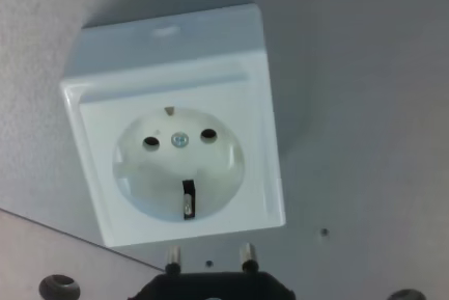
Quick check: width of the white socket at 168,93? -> 0.059 m
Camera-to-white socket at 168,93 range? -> 0.180 m
